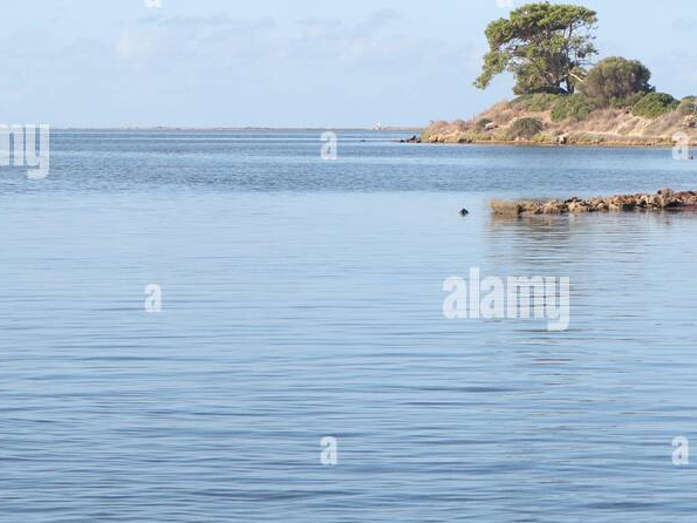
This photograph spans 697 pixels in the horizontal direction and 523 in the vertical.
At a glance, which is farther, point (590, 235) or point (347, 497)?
point (590, 235)

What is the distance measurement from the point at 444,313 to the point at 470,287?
612cm

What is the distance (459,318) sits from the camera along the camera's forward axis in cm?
3546

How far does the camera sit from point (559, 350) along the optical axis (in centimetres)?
3058

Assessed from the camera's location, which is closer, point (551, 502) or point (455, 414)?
point (551, 502)

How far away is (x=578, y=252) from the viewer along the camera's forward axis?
52816 millimetres

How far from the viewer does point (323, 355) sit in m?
29.3

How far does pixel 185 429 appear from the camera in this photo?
22.1 meters

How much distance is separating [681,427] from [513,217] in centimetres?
4853

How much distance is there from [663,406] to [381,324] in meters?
10.6

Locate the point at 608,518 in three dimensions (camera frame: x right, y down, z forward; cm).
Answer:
(250, 248, 1699)

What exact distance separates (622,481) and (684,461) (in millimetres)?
1333

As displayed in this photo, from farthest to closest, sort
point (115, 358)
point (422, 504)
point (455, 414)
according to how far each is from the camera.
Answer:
point (115, 358) > point (455, 414) > point (422, 504)

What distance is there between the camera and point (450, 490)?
18350 mm

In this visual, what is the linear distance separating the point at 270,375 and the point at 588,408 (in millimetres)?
5345

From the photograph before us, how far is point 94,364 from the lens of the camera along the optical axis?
92.6ft

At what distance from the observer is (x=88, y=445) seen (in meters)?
21.0

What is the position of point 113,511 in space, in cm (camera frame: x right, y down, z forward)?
(-226, 241, 1737)

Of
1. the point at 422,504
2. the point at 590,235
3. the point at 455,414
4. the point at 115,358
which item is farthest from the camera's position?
the point at 590,235

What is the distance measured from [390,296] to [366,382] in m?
13.5

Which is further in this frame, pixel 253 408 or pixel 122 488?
pixel 253 408

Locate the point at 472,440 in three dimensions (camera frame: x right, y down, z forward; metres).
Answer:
(1.49, 2.15, 21.40)

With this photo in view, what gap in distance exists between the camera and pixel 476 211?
250 feet
